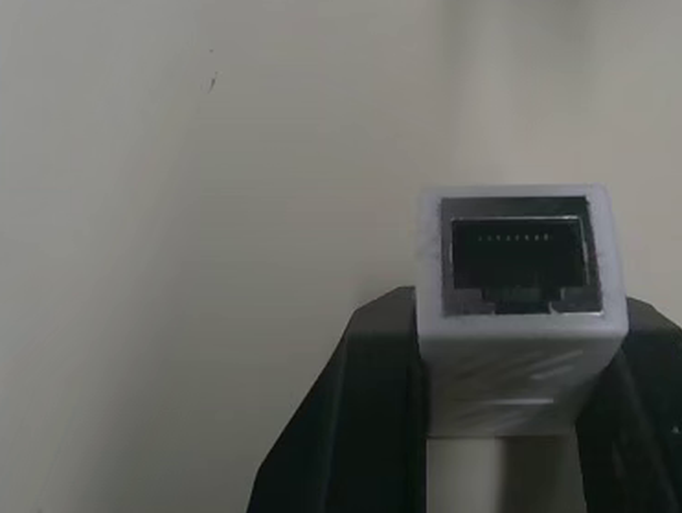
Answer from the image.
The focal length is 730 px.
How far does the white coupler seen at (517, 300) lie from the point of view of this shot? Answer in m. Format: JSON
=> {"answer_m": 0.070}
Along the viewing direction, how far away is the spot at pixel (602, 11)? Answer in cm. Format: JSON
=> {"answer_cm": 12.5}
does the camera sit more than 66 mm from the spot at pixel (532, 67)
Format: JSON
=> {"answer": true}
